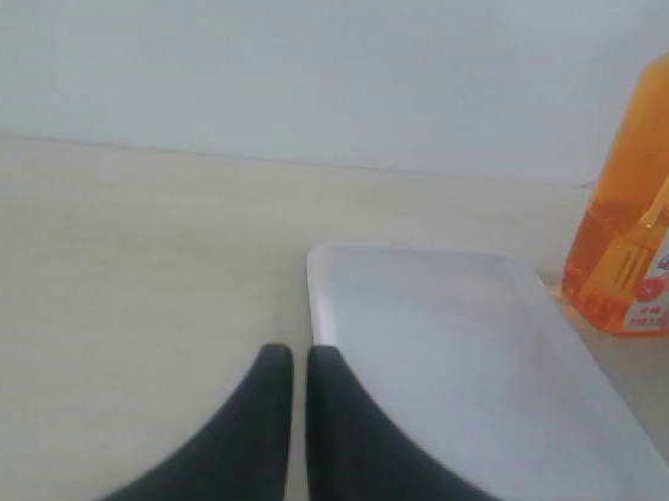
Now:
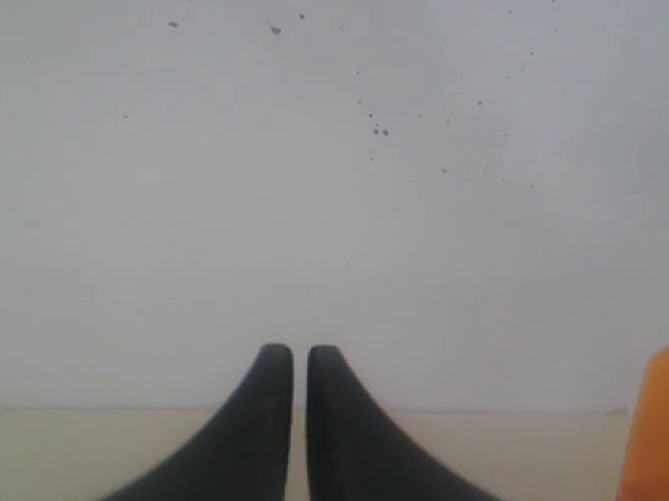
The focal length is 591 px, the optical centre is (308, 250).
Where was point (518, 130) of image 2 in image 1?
out of view
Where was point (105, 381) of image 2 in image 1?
[71, 113]
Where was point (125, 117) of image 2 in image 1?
out of view
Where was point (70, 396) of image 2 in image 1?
[34, 127]
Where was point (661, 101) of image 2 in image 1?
out of view
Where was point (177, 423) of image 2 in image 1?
[147, 162]
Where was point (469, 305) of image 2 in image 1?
[455, 61]
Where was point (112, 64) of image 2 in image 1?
out of view
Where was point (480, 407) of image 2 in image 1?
[449, 175]
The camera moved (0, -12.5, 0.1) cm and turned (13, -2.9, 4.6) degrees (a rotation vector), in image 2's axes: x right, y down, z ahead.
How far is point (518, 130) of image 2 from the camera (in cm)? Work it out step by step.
Match in image 1: out of view, so can't triangulate
Depth by eye ≈ 57.4 cm
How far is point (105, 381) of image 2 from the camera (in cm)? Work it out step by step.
Match in image 1: (71, 113)
Lens distortion: small
Corrected for the turn = (71, 113) rotated by (-13, 2.9, -4.6) degrees = (105, 268)
Parallax in y = 268 − 381 = -113 px
Pixels from centre = 268 − 250 = 18 px
Depth = (focal length × move down − pixels from centre × move ahead) / parallax = (591 × (-12.5) − 18 × 0.1) / (-113) = (-7387.5 − 1.8) / (-113) = -7389.3 / (-113) = 65.4 cm
